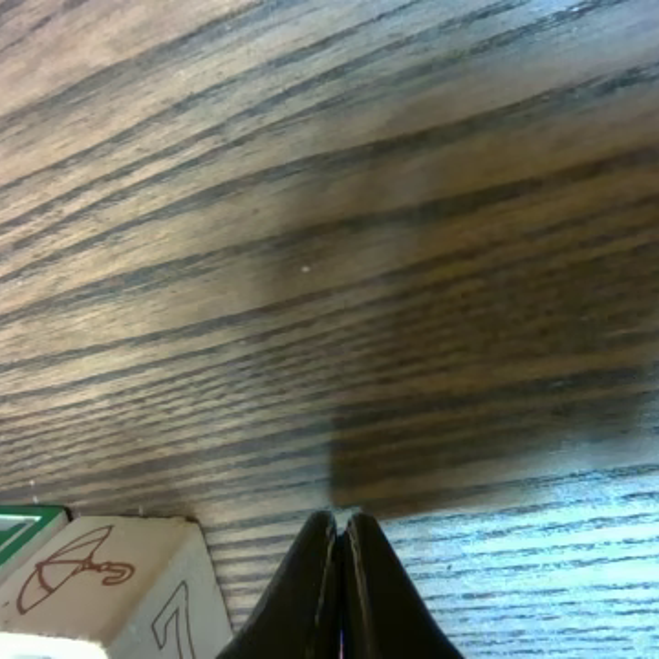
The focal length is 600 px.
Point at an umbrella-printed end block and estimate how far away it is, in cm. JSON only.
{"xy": [114, 595], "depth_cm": 9.5}
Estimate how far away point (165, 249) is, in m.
0.10
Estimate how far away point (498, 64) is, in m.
0.08
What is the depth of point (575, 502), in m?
0.09
